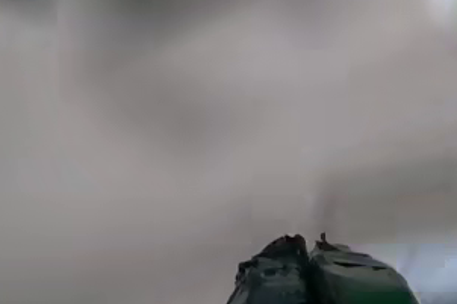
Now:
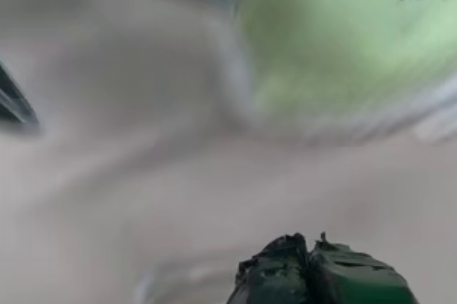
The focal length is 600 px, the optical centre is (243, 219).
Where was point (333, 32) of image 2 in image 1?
out of view
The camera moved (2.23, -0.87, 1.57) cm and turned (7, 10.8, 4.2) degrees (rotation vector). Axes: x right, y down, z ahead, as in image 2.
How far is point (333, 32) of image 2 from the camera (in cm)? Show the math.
Same point in image 1: out of view, so can't triangulate
Depth: about 17.9 cm
